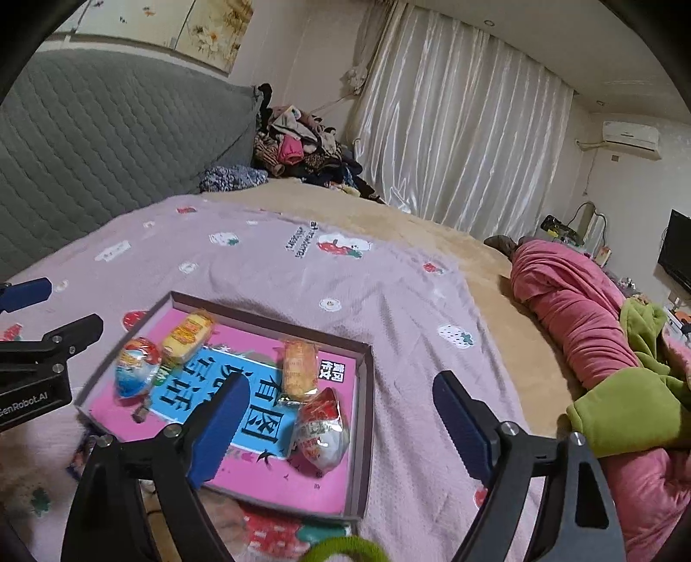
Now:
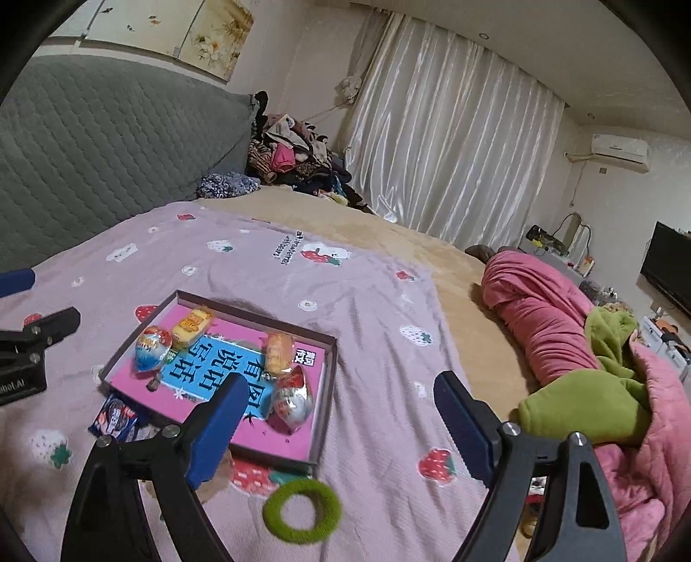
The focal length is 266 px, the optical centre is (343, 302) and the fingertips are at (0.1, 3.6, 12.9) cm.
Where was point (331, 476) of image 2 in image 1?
[375, 528]
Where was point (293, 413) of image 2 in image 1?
[325, 454]
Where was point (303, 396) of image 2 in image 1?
[337, 431]
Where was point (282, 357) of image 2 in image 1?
[304, 374]
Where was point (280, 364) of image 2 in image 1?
[303, 383]
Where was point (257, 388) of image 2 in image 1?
[274, 416]
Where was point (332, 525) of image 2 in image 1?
out of view
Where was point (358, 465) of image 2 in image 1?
[406, 507]
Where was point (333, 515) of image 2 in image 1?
out of view
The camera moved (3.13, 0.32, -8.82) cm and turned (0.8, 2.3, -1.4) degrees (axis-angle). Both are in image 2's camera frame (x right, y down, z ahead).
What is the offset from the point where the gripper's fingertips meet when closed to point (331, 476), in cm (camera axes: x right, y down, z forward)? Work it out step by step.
Same point in image 1: (375, 528)
Lens distortion: too large to triangulate
Estimated depth ≈ 26.0 cm
Right of the camera ≈ -1.4 cm
Down from the camera ≈ 20.2 cm
Offset = (right, down, depth) - fingertips = (-1.4, 20.2, 26.0) - (0.1, 3.6, 12.9) = (-1.5, 16.6, 13.1) cm
Between the fingers? no
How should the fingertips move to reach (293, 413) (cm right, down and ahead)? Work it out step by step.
Same point in image 1: (325, 454)
Lens distortion: too large to triangulate
Estimated depth ≈ 28.7 cm
Right of the camera ≈ -5.8 cm
Down from the camera ≈ 12.9 cm
Offset = (right, down, depth) - fingertips = (-5.8, 12.9, 28.7) - (0.1, 3.6, 12.9) = (-5.9, 9.3, 15.8) cm
Between the fingers? no
